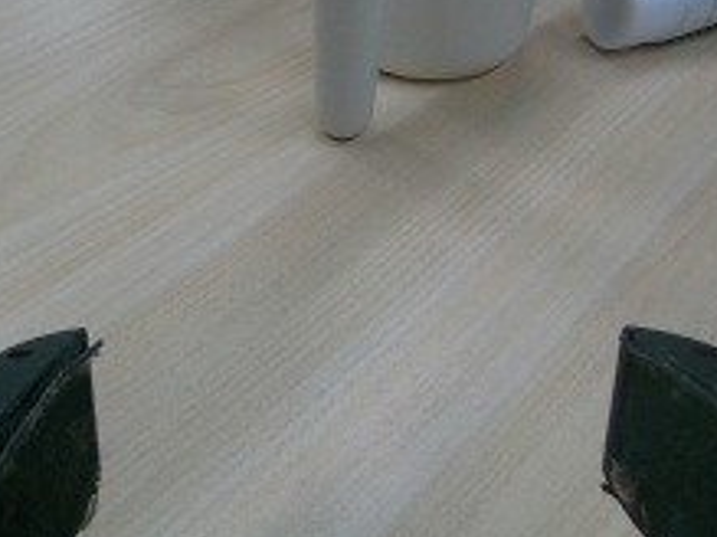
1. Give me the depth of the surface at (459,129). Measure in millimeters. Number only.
229
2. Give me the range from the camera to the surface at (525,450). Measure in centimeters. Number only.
15.5
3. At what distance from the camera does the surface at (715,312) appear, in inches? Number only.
7.3
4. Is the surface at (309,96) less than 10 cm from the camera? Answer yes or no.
No
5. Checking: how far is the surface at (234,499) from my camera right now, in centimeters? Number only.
14.1
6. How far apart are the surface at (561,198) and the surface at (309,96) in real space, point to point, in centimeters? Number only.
8.6
